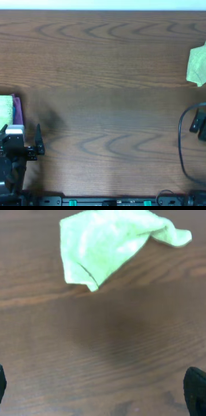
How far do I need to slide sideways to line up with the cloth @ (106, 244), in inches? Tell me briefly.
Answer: Around 0.9 inches right.
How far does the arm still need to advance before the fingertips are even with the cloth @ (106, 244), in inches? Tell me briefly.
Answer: Around 11.1 inches to go.
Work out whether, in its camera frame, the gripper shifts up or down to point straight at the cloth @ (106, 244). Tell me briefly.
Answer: Up, in its own frame.
